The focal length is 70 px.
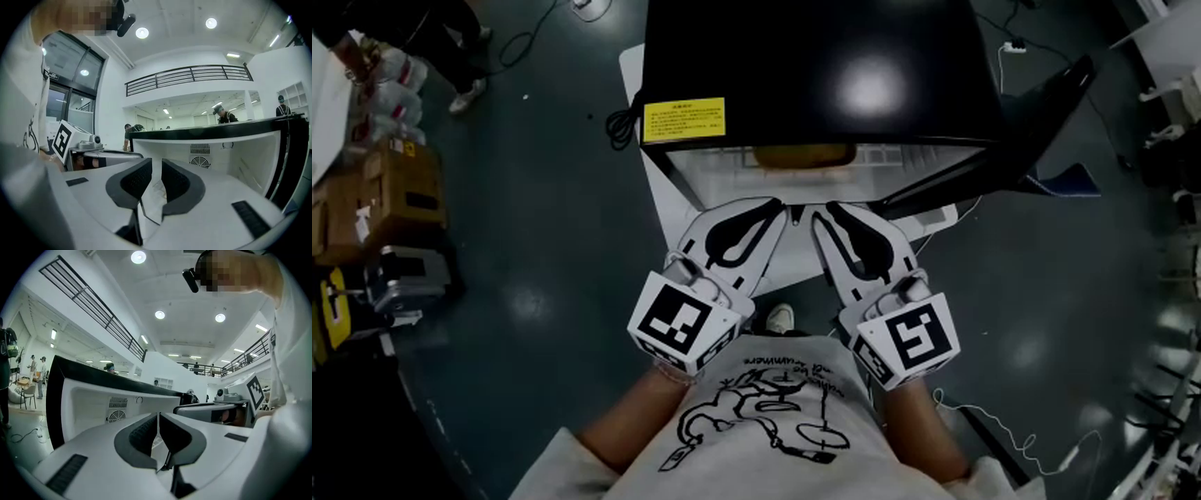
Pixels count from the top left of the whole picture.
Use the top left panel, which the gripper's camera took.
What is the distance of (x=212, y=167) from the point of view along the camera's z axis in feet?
0.834

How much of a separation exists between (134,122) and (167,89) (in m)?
2.475

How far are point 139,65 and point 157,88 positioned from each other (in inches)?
75.53

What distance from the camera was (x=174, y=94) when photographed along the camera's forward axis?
259.4cm

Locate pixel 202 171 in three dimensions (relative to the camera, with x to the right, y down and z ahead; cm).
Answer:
(4.9, 5.1, 6.3)

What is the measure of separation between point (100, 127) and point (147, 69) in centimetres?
324.9

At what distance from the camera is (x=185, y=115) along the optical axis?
5.080 metres

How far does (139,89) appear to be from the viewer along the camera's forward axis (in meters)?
3.209

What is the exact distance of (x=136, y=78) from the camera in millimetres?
3232

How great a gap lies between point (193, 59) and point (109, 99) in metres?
3.968

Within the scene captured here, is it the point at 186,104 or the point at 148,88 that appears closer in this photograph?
the point at 148,88

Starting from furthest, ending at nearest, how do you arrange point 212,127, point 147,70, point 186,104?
1. point 186,104
2. point 147,70
3. point 212,127

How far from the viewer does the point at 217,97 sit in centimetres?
274.7

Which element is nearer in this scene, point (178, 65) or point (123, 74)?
point (178, 65)

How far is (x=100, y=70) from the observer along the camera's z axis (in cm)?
231.1

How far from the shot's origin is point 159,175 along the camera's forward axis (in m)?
0.330

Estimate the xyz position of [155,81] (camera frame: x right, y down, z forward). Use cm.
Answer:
(-4.0, -181.7, 296.5)
